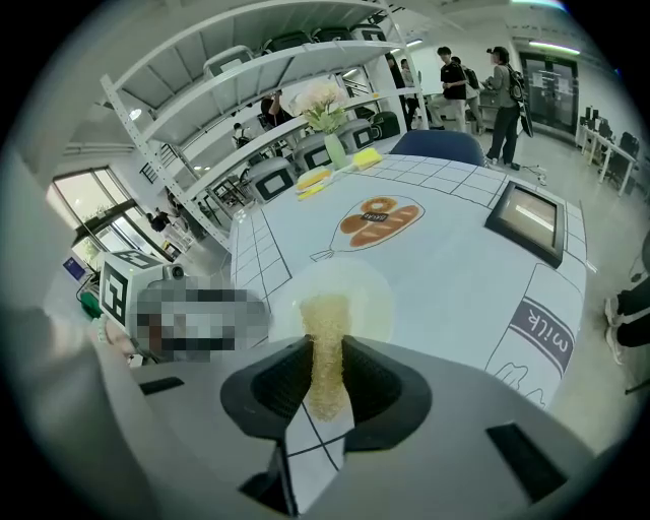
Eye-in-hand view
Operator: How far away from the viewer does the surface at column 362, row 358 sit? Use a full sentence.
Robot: Along the camera's viewing axis, the surface at column 362, row 358 is 7.8 centimeters out.
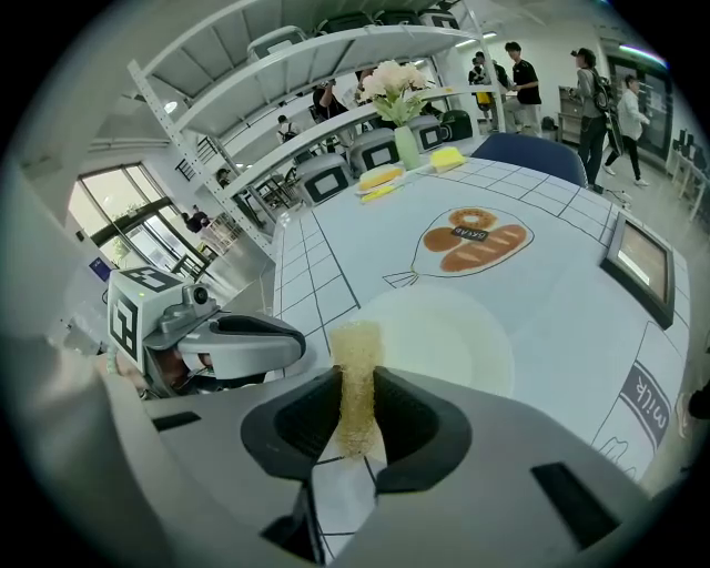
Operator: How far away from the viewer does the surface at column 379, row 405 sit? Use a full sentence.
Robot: Along the camera's viewing axis, the surface at column 379, row 405 is 9.3 centimeters out.
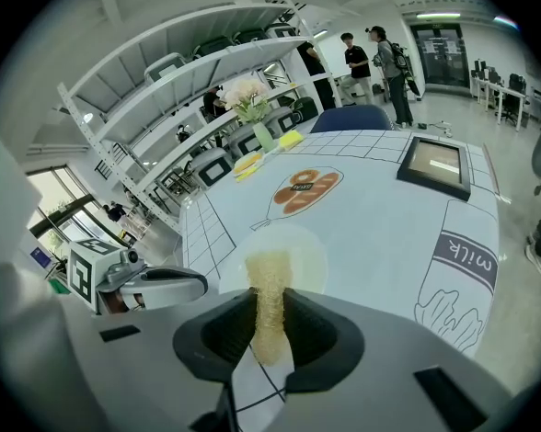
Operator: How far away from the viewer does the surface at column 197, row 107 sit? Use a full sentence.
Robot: Along the camera's viewing axis, the surface at column 197, row 107 is 373.0 centimeters out.
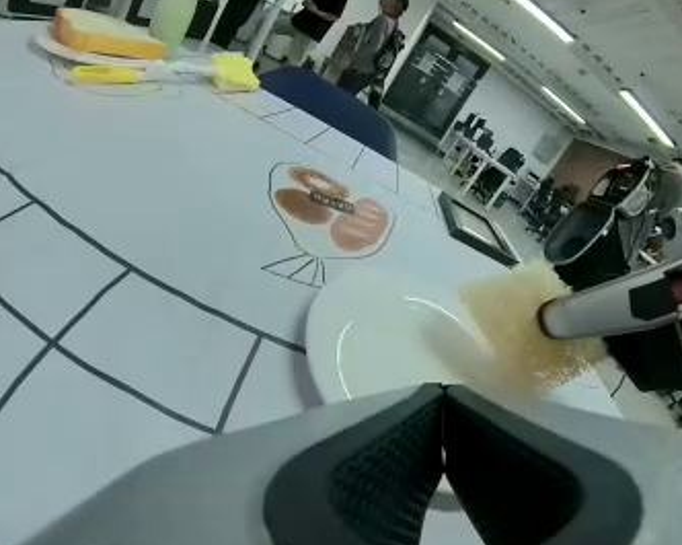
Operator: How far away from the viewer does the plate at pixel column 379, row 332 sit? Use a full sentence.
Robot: Along the camera's viewing axis, the plate at pixel column 379, row 332 is 18.4 centimeters out.
